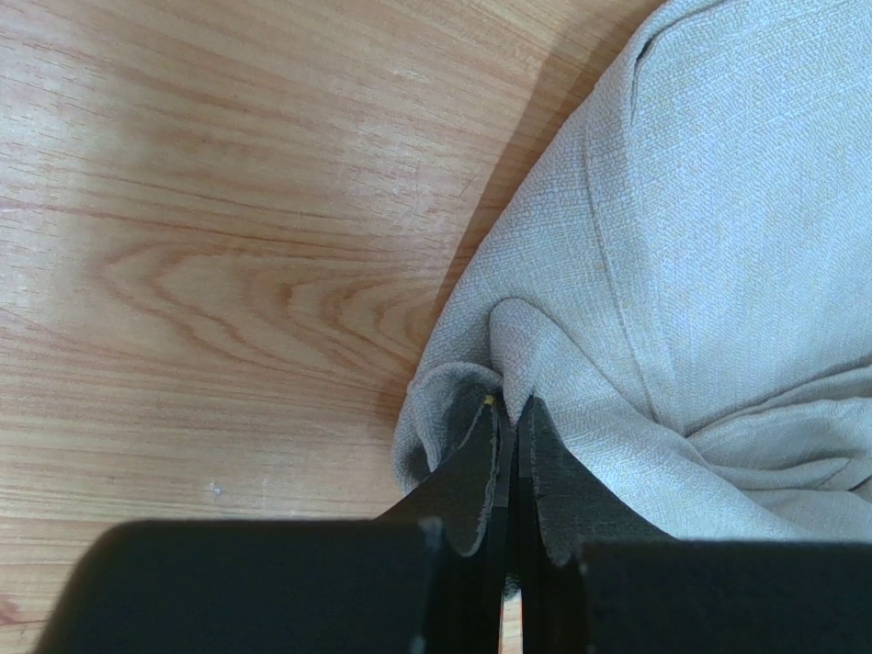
Is the large beige woven napkin near <737, 285> beyond where the jaws end up after a 10 cm advance along their pointing direction? (yes/no)
Answer: No.
How much do the fingers need to go left or right to get in line with the large beige woven napkin near <737, 285>?
Answer: 6.7 cm to the right.
